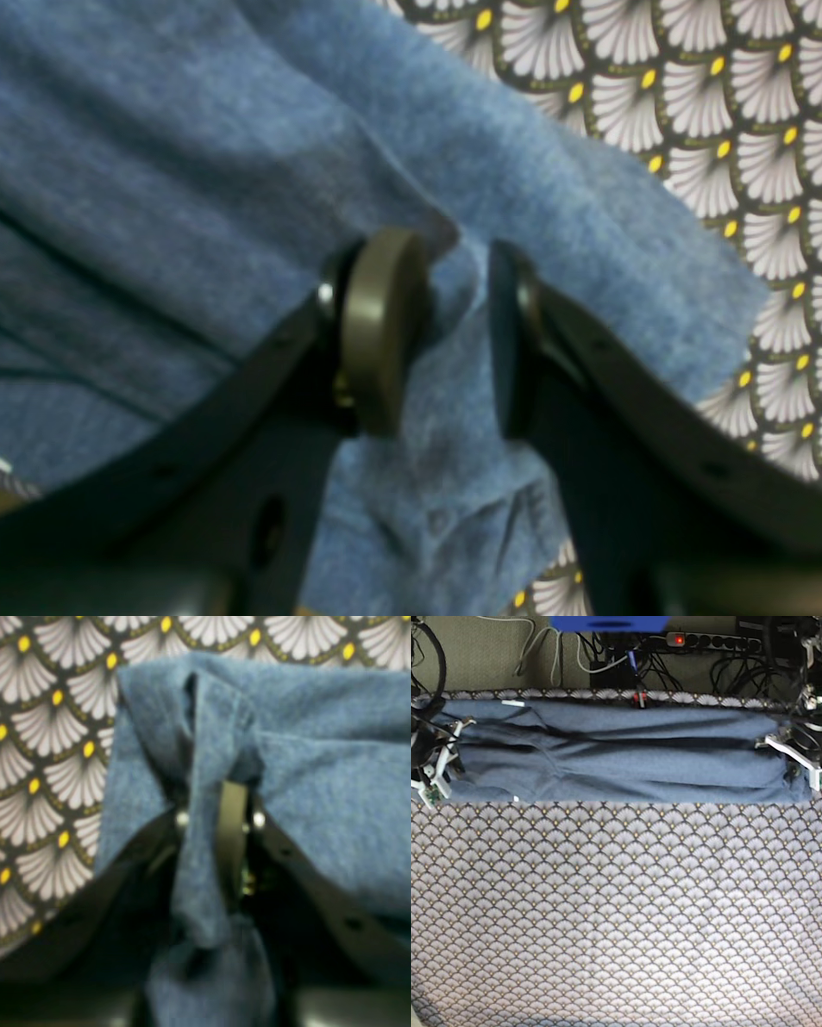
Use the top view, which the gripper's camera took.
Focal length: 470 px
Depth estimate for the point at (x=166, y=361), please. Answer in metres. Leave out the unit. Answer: 0.134
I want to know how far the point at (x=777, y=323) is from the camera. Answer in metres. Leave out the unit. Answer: 0.171
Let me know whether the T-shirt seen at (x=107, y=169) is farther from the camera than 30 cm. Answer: no
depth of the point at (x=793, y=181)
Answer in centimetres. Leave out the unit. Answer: 16.4
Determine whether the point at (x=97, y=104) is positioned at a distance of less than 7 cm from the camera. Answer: no
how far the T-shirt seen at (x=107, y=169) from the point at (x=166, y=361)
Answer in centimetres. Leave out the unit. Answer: 5.1
